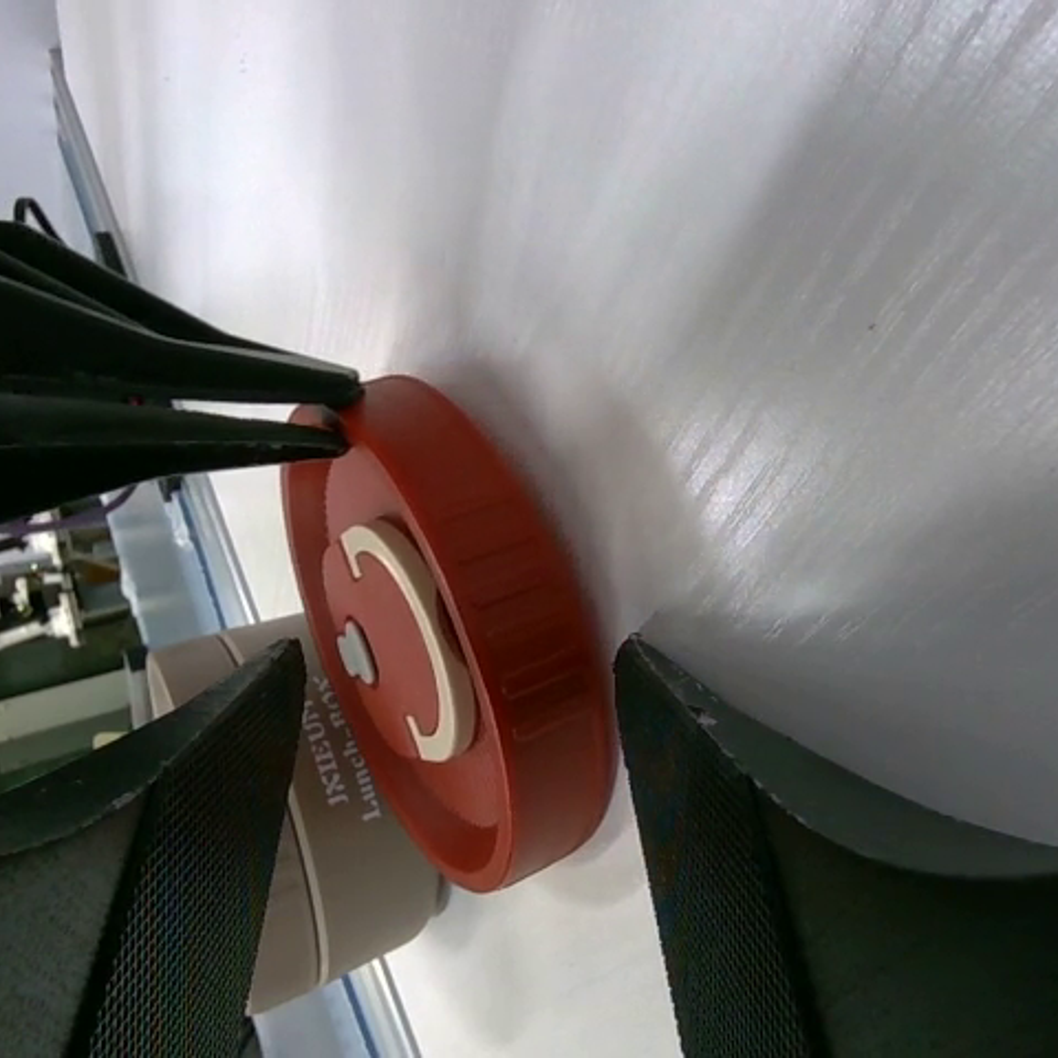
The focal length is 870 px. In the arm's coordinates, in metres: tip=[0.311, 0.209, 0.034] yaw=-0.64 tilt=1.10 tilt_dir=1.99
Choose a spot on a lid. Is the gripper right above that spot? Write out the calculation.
Lid: at (503, 772)
Where the gripper would land: (575, 618)
Offset right in the image ~ 0.015 m, ignoring height (the point only appears left of the landing spot because of the viewpoint)
Offset up in the image ~ -0.015 m
Image right, in the arm's axes = (cos(yaw), sin(yaw)) = (cos(-0.64), sin(-0.64)) = (0.802, -0.597)
Image up, in the arm's axes = (-sin(yaw), cos(yaw)) = (0.597, 0.802)
Move = offset right * image right + offset up * image up = 0.015 * (0.802, -0.597) + (-0.015) * (0.597, 0.802) = (0.003, -0.021) m
New position = tip + move = (0.311, 0.209) + (0.003, -0.021) = (0.314, 0.188) m
Distance to move = sqrt(0.003**2 + (-0.021)**2) = 0.021 m
Lined up (within 0.02 m)? 0.021 >= 0.02, so no
